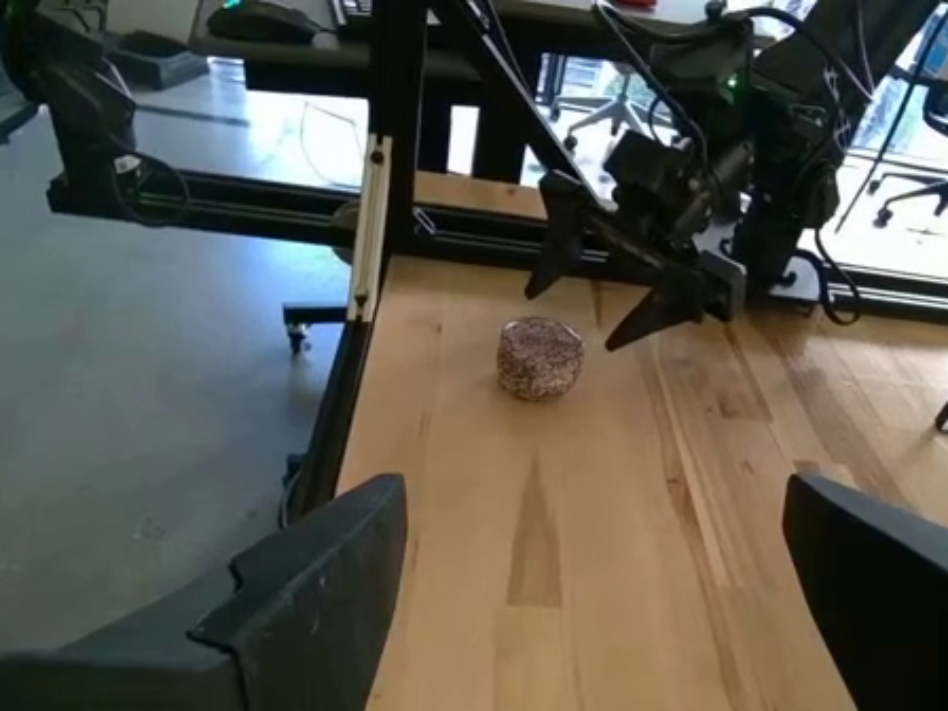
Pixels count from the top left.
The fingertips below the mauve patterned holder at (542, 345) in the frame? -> yes
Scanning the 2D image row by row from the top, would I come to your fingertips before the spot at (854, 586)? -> yes
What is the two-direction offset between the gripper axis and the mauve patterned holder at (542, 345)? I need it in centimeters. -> 1.3 left / 9.4 down
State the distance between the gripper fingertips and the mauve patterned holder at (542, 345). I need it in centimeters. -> 38.7
